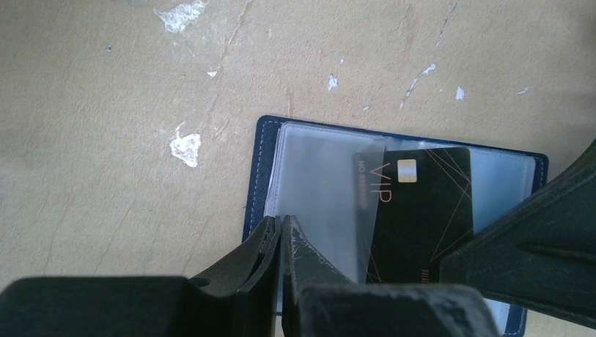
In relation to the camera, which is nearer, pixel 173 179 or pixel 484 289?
pixel 484 289

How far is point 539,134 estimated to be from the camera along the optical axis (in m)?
0.176

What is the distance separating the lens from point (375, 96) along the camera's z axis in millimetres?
171

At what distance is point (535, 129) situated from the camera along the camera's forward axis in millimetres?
176

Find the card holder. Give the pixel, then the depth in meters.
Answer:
(265, 168), 0.166 meters

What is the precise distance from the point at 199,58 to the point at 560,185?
0.170 metres

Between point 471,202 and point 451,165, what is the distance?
0.77 inches

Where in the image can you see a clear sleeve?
(320, 182)

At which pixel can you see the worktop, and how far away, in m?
(129, 101), 0.164 m

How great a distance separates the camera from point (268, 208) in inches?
6.53

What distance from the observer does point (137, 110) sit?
16.4 centimetres

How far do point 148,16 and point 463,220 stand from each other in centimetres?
18.7

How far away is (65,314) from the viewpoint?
0.030 metres

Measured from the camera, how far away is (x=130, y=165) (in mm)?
164

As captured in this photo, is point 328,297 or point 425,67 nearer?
point 328,297

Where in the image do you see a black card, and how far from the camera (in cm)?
(422,204), 15.5 cm

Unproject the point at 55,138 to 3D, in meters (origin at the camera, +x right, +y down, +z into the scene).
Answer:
(-0.126, -0.015, 0.162)

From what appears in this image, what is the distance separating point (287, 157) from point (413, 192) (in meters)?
0.067

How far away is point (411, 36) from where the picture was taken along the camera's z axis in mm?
171

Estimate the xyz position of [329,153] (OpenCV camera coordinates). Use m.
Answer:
(0.016, -0.008, 0.165)

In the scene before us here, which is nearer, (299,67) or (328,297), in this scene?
(328,297)
